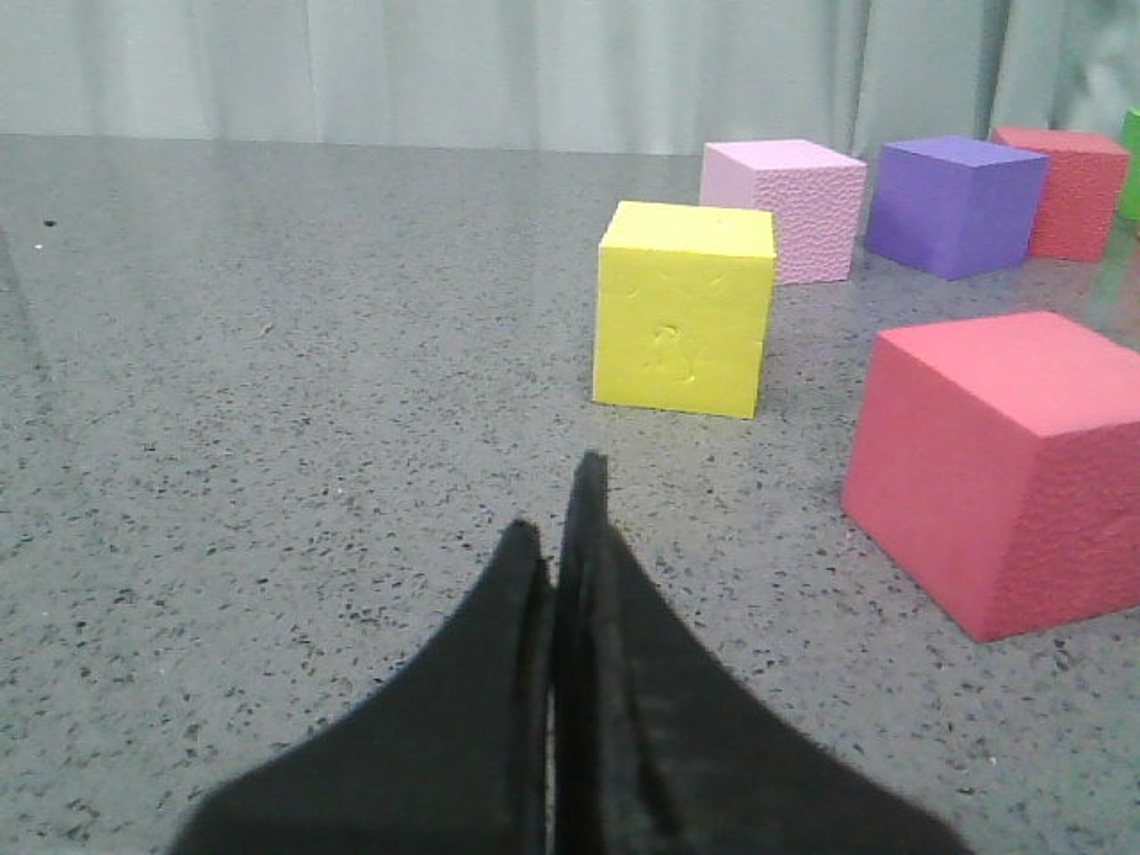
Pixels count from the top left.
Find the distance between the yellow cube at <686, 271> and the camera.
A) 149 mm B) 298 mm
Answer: B)
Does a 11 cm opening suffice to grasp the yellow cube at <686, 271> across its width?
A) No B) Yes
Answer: B)
